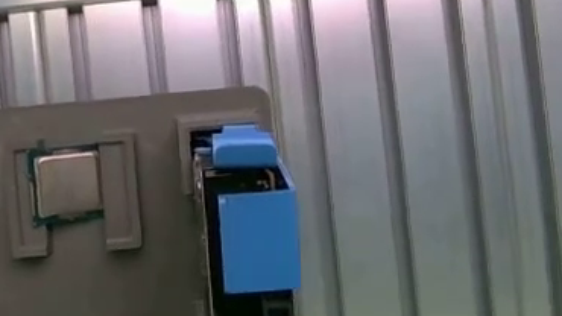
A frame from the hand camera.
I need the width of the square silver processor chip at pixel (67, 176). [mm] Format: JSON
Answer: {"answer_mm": 31}
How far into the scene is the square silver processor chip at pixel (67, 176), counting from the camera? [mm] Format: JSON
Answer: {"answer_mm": 299}
